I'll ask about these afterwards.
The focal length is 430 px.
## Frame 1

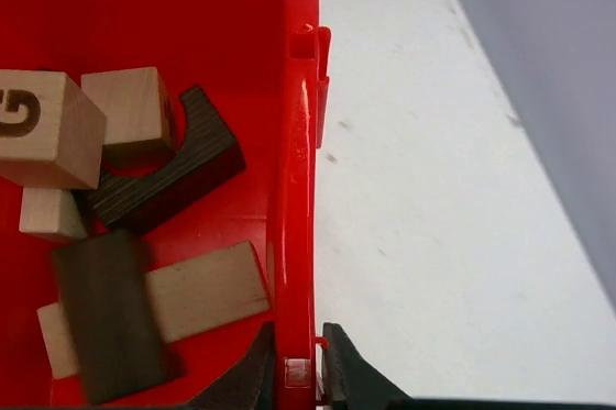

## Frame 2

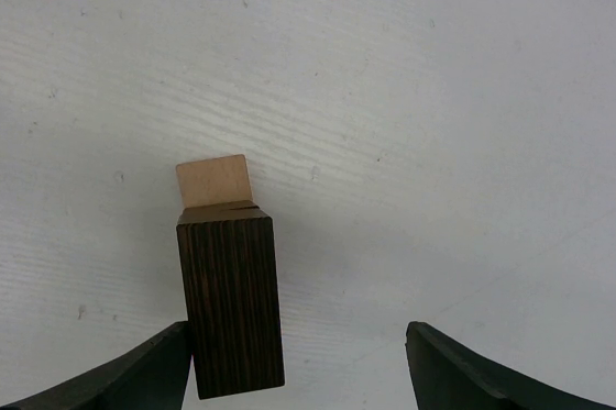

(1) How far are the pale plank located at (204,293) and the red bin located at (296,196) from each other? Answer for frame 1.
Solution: roughly 10.4 cm
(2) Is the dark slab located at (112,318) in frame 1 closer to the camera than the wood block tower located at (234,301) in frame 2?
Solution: no
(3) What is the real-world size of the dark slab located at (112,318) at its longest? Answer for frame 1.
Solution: roughly 6.8 cm
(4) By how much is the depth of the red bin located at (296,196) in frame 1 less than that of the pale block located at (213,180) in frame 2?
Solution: 7.1 cm
